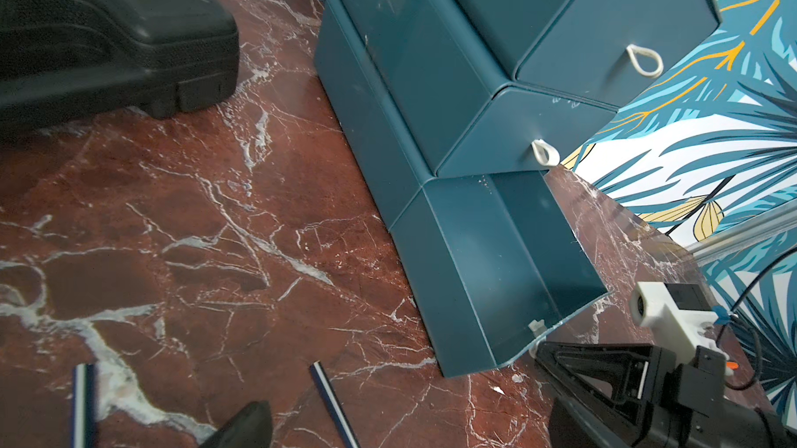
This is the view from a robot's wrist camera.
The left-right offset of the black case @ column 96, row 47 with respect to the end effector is 18.7 cm to the left.
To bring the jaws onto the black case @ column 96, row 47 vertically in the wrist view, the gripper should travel 10.7 cm up.
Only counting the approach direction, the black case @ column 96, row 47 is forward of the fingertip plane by 14.5 cm.
